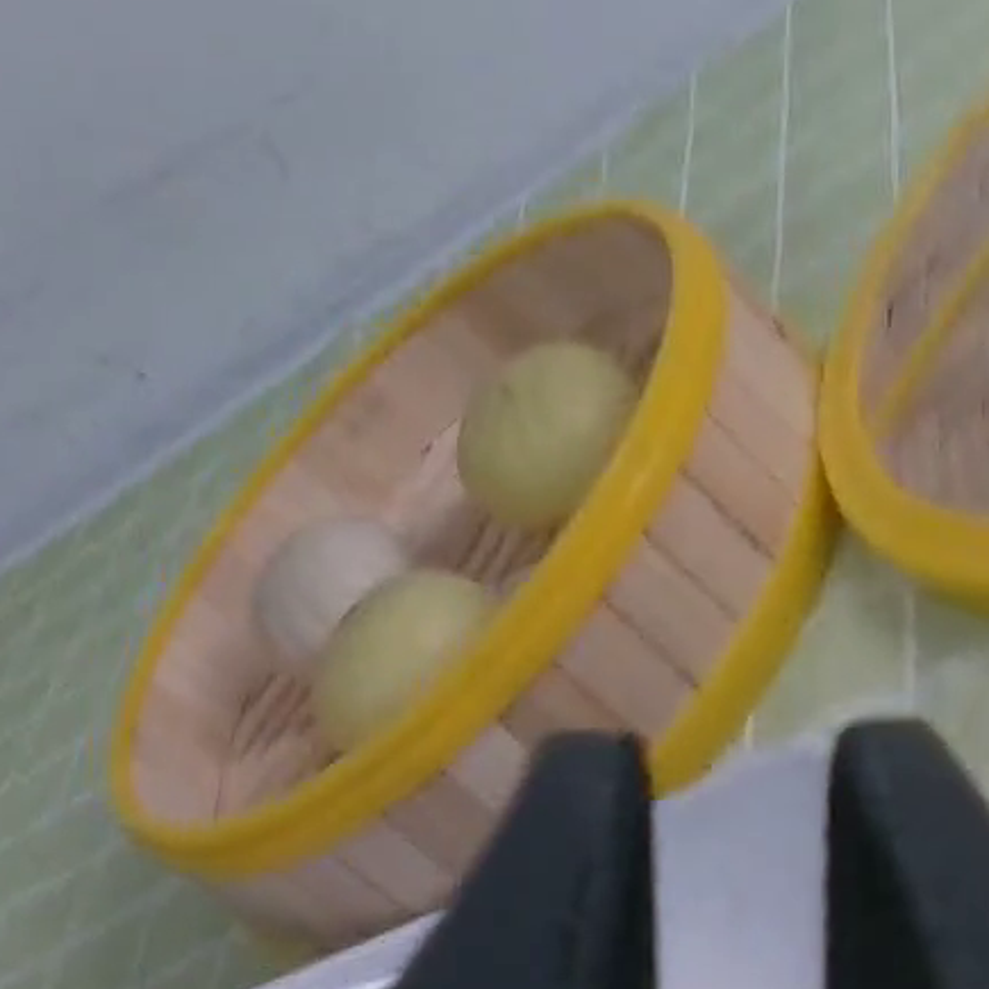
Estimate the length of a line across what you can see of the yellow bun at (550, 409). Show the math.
Actual size: about 5.7 cm
Edges: (490, 514), (588, 345)
Apparent size = sqrt((588 - 490)^2 + (514 - 345)^2) = 195 px
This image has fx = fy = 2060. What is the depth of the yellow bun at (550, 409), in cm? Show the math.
Distance = focal length * actual size / apparent size = 2060 * 5.7 / 195 = 60.2 cm
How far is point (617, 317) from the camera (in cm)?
60.7
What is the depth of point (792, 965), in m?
0.42
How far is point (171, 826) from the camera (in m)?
0.53
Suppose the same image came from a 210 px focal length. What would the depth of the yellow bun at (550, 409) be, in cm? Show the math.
Distance = focal length * actual size / apparent size = 210 * 5.7 / 195 = 6.1 cm
